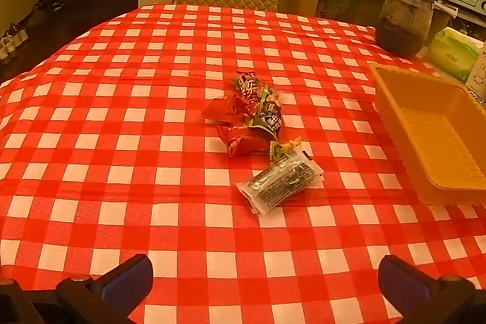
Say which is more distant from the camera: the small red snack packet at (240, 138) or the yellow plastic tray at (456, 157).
The yellow plastic tray
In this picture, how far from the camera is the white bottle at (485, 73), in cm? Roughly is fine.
64 cm
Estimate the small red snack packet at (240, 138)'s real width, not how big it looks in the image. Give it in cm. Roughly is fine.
4 cm
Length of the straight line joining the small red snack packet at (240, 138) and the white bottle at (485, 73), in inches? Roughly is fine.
24 in
